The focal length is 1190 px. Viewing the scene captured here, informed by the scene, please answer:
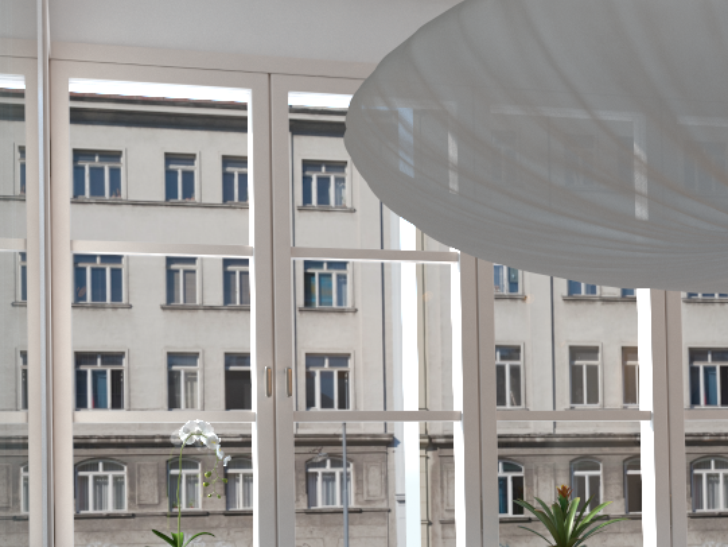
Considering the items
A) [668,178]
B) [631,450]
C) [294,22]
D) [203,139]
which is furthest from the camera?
[203,139]

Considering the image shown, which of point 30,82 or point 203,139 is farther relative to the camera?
point 203,139

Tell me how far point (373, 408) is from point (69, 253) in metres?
54.4

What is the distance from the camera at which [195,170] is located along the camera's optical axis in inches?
2393

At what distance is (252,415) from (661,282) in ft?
6.88

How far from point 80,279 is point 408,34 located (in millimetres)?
58264

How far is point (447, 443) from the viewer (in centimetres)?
5440

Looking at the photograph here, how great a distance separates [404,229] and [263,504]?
2595 cm

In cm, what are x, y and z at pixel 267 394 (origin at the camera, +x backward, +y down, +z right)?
(-373, 38, -31)

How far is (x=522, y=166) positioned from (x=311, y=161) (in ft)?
194

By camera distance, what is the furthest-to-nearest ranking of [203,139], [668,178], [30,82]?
[203,139]
[30,82]
[668,178]

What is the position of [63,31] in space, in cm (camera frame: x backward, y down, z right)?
(-385, -74, -93)

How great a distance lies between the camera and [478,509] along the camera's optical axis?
12.7ft

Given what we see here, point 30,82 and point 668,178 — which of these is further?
point 30,82

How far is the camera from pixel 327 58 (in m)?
4.04

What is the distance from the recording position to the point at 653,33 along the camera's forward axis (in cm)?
117

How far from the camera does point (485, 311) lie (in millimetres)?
4005

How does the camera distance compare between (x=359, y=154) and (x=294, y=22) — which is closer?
(x=359, y=154)

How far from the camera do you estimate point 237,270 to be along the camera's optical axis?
5995cm

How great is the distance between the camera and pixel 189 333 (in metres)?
59.8

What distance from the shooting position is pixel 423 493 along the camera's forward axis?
54154 millimetres

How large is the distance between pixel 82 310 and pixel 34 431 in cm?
5963

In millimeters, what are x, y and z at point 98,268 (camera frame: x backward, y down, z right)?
(-60579, -191, -13342)
